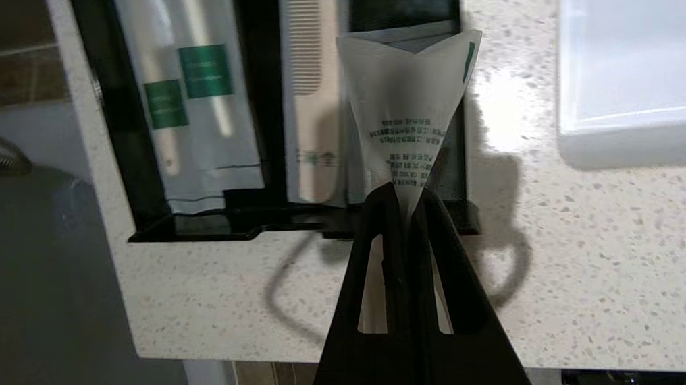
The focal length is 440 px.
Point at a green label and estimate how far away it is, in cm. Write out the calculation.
Location: (201, 58)
Edge pixels: (201, 46), (210, 95)
Size in the image = √((210 - 201)² + (95 - 46)²) = 50 px
True size ≈ 2.8 cm
Distance from the camera = focal length × true size / size in the image = 440 × 2.8 / 50 = 24.6 cm
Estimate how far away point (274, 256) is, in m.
0.308
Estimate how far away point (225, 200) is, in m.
0.286
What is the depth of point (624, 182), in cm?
24.9
